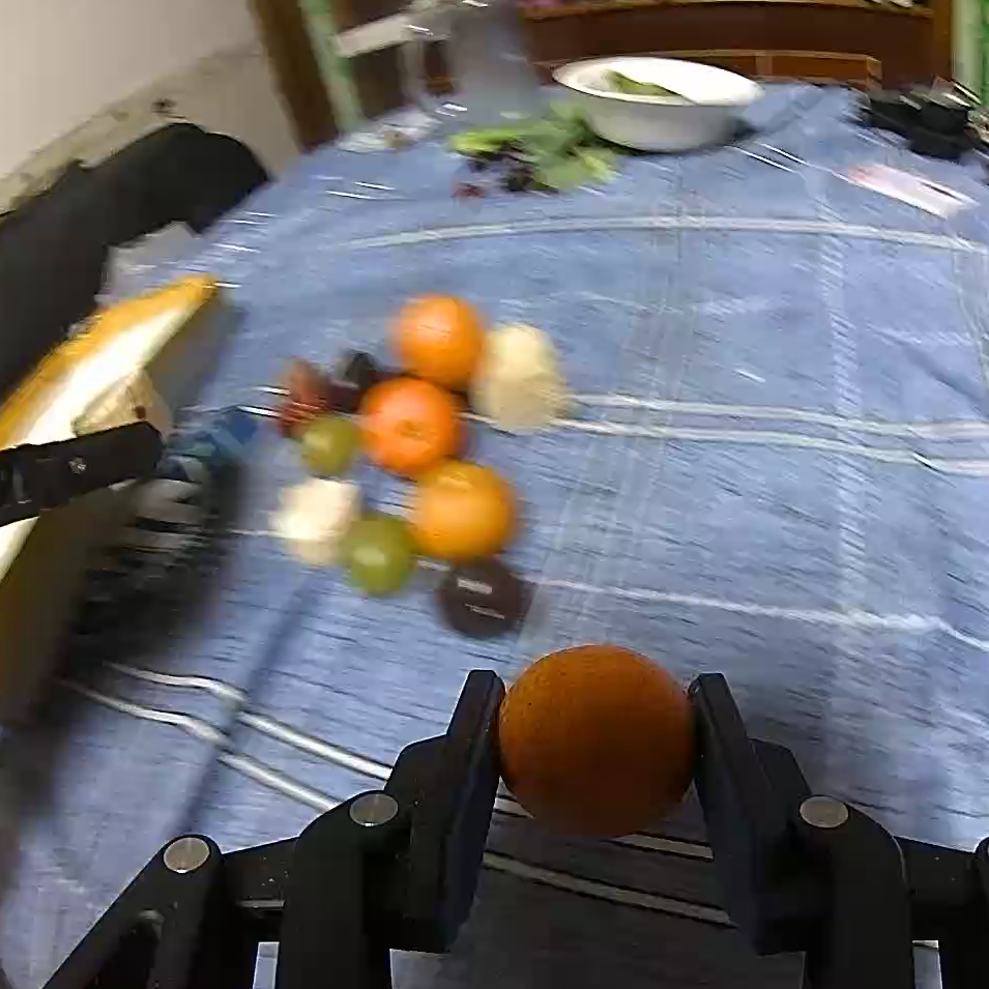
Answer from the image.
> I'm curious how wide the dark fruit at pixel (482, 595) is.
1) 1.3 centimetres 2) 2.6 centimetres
2
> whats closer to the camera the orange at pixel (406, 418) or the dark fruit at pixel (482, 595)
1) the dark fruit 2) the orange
1
